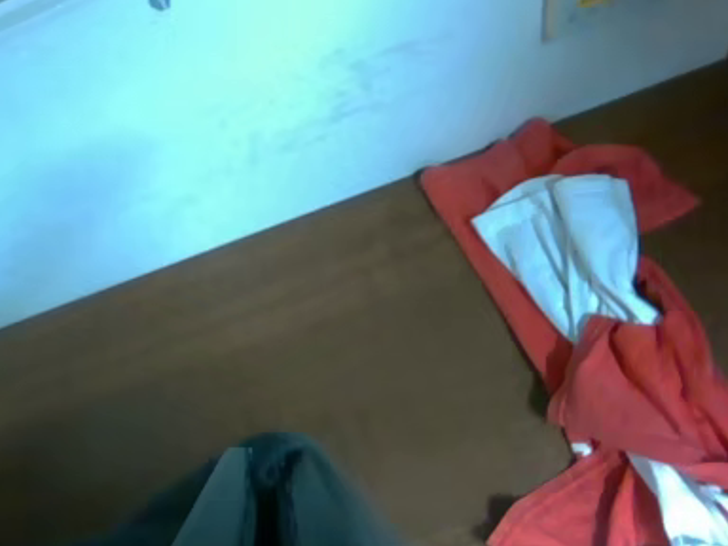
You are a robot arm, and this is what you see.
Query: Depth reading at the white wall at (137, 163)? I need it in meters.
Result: 0.624 m
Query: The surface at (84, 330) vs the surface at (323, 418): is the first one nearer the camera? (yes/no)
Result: no
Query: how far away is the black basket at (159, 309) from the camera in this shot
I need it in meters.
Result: not visible
